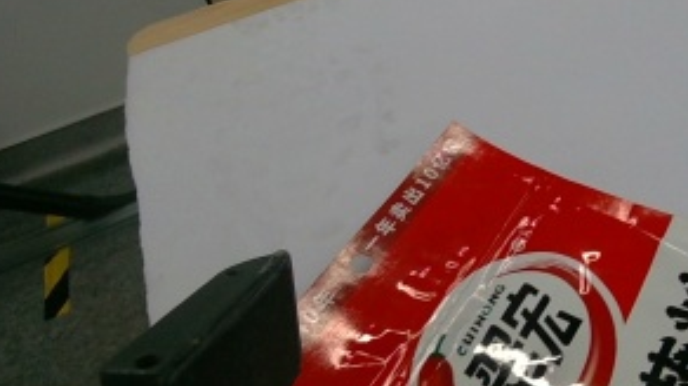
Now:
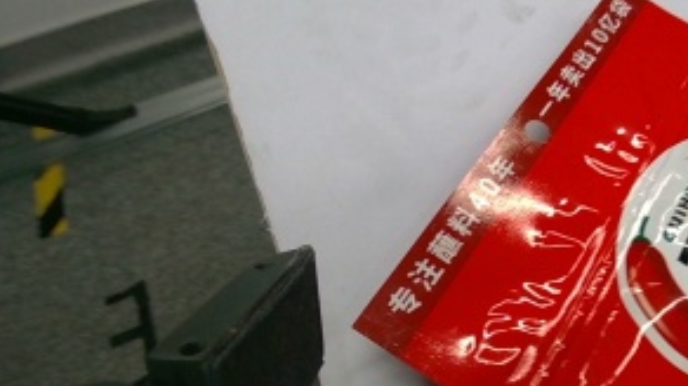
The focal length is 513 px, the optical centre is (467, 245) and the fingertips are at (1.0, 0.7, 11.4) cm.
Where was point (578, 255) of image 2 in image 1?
[378, 372]
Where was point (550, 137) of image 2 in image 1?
[370, 269]
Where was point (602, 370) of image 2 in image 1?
out of view
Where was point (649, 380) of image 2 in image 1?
out of view
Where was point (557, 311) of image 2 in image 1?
out of view
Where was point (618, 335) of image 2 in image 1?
out of view
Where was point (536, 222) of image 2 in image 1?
[345, 345]
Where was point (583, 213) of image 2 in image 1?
[388, 334]
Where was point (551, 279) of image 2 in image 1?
out of view
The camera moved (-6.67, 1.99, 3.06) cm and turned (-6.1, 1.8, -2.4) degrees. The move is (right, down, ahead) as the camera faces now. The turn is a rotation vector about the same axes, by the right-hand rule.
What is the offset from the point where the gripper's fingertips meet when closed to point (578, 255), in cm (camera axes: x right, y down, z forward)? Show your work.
Match in image 1: (378, 372)
Lens distortion: small
Corrected for the turn = (378, 372) rotated by (6.1, -1.8, 2.4) degrees = (359, 312)
Shift in x = 359 - 578 = -219 px
Pixels from centre = 359 - 467 = -108 px
Depth = (focal length × move right - pixels from centre × move ahead) / shift = (513 × (-6.67) - (-108) × 3.06) / (-219) = (-3421.71 - (-330.48)) / (-219) = -3091.23 / (-219) = 14.1 cm
Right of the camera = (x - centre x) × depth / focal length = (578 - 467) × 14.1 / 513 = 3.1 cm
Down from the camera = (y - centre y) × depth / focal length = (255 - 245) × 14.1 / 513 = 0.3 cm
From the fingertips = (right, down, depth) - fingertips = (3.1, 0.3, 14.1) - (1.0, 0.7, 11.4) = (2.1, -0.4, 2.7) cm
Would closing now pinch that exact spot? no
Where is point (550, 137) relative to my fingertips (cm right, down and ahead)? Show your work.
Match in image 1: (370, 269)
Lens distortion: small
Corrected for the turn = (370, 269) rotated by (6.1, -1.8, 2.4) degrees = (353, 210)
Shift in x = 353 - 550 = -197 px
Pixels from centre = 353 - 467 = -114 px
Depth = (focal length × move right - pixels from centre × move ahead) / shift = (513 × (-6.67) - (-114) × 3.06) / (-197) = (-3421.71 - (-348.84)) / (-197) = -3072.87 / (-197) = 15.6 cm
Right of the camera = (x - centre x) × depth / focal length = (550 - 467) × 15.6 / 513 = 2.5 cm
Down from the camera = (y - centre y) × depth / focal length = (137 - 245) × 15.6 / 513 = -3.3 cm
From the fingertips = (right, down, depth) - fingertips = (2.5, -3.3, 15.6) - (1.0, 0.7, 11.4) = (1.5, -4.0, 4.2) cm
Would closing now pinch that exact spot? no
